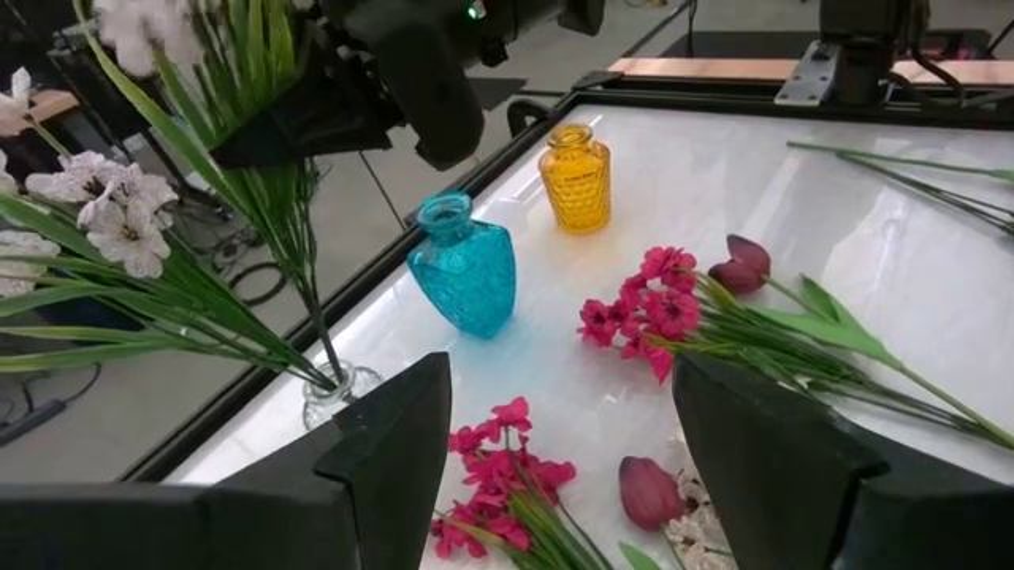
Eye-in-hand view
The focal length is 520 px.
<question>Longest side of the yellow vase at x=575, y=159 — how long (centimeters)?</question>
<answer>11.1 cm</answer>
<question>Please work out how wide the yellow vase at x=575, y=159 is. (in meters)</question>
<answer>0.067 m</answer>
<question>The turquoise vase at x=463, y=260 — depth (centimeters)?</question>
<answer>41.3 cm</answer>
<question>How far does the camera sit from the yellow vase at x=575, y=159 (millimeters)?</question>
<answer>522 mm</answer>
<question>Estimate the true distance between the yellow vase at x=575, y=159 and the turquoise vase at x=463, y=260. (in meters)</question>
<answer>0.187 m</answer>
